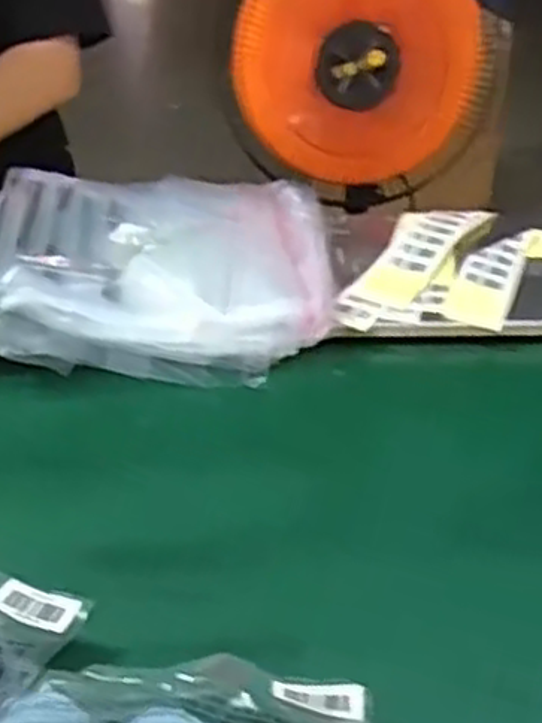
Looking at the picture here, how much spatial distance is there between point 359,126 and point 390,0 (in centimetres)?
13.4

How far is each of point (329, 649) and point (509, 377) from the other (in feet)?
1.213

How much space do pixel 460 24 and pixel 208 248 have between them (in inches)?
16.32

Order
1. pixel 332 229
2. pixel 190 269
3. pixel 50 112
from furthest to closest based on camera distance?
pixel 50 112 → pixel 332 229 → pixel 190 269

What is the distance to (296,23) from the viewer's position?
3.691 ft

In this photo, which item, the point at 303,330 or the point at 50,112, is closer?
the point at 303,330

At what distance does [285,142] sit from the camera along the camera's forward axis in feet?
3.849

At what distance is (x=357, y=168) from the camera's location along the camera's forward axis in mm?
1190

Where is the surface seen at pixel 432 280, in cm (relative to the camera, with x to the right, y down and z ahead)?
(15.4, -7.6, 95.5)

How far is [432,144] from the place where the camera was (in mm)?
1187

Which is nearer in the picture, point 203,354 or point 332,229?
point 203,354

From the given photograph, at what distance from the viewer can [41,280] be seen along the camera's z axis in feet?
2.898

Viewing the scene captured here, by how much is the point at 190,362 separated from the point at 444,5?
530mm

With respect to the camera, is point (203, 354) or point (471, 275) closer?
point (203, 354)

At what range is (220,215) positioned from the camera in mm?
1045

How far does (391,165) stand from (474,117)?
124 mm

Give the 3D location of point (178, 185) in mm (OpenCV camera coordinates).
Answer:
(-105, -196, 1131)

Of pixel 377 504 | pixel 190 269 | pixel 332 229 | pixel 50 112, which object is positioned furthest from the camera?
pixel 50 112

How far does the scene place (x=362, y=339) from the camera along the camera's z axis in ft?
2.933

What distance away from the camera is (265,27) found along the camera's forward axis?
1141 millimetres

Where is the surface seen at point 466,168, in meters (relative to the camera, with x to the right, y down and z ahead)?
(0.459, -0.451, 2.381)

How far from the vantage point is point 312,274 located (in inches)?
36.48

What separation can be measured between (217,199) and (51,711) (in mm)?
697
